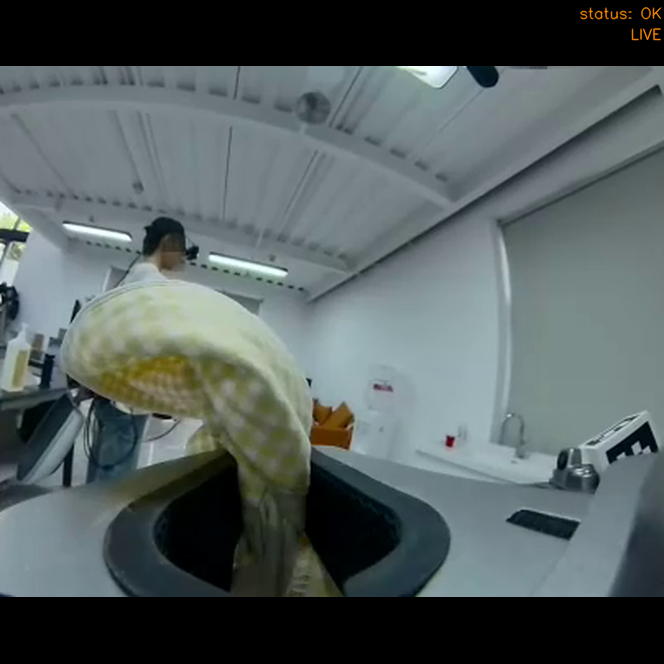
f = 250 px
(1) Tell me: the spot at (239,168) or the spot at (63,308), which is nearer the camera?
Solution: The spot at (239,168), I think.
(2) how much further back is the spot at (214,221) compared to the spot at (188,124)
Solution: It's 4.7 ft deeper.
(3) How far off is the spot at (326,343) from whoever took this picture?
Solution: Approximately 14.1 ft.
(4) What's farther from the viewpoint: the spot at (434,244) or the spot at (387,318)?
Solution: The spot at (387,318), by depth.
